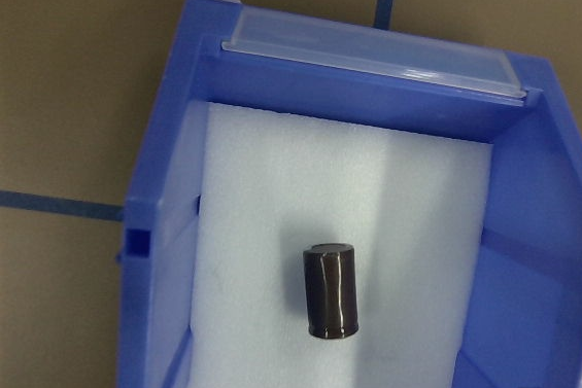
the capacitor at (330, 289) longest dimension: 5.5 centimeters
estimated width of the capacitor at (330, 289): 2.9 centimeters
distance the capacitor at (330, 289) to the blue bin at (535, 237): 11.7 centimeters
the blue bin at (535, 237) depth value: 25.9 centimeters
